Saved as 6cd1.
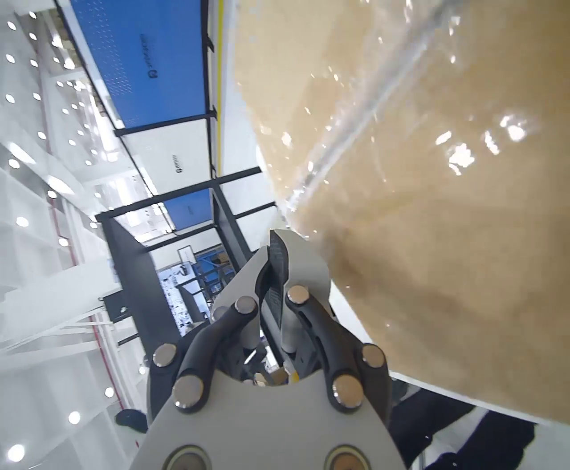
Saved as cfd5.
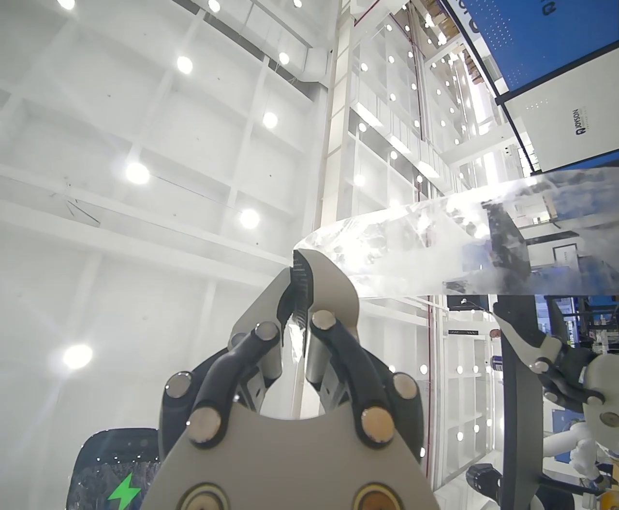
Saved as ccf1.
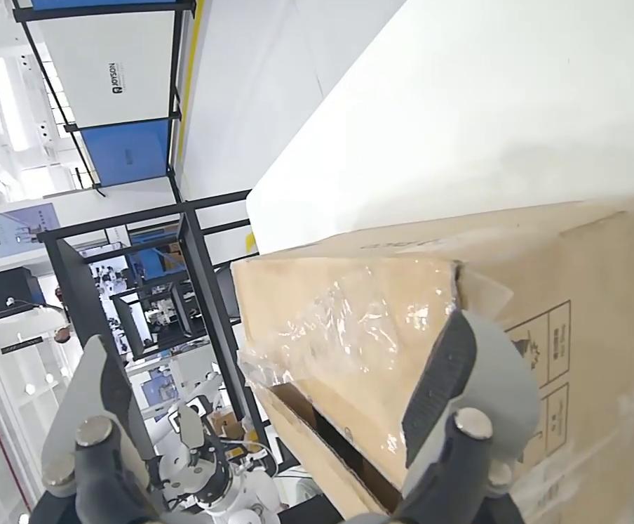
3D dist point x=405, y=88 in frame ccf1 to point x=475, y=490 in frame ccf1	33.9 centimetres.
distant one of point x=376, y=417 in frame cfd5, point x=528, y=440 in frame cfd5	Point x=528, y=440 in frame cfd5.
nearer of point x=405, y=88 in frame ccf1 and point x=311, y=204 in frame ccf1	Point x=405, y=88 in frame ccf1.
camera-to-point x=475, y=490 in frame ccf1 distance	6.4 centimetres.
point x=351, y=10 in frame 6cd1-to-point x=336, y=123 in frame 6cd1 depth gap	7.7 centimetres.
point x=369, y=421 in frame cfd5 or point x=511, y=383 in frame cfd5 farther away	Point x=511, y=383 in frame cfd5.
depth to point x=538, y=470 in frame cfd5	50.5 centimetres.
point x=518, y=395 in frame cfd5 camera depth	46.0 centimetres.
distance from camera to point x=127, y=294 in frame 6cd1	55.2 centimetres.
